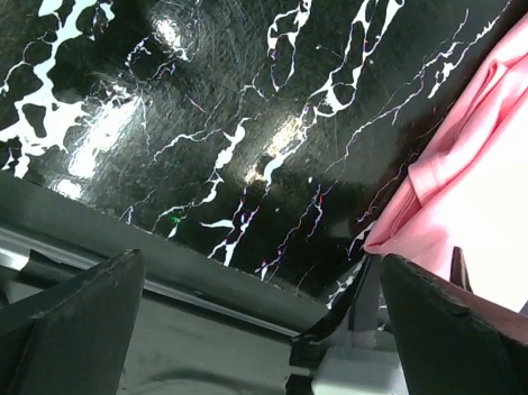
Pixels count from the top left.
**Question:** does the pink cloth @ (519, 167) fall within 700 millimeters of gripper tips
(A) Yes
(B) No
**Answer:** (A) Yes

